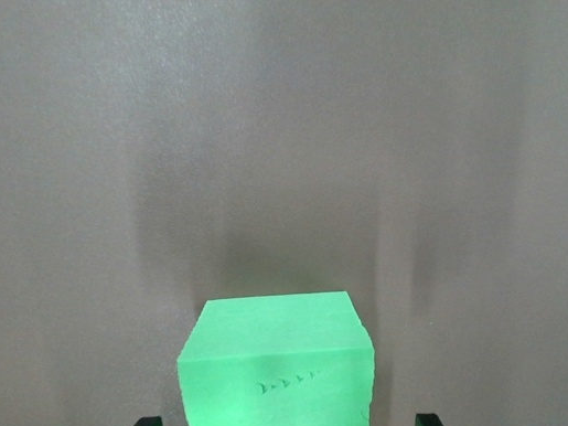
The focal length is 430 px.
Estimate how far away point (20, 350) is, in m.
0.183
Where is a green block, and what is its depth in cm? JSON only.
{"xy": [277, 369], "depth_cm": 12.7}
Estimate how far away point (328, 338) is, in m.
0.137
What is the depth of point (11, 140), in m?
0.165
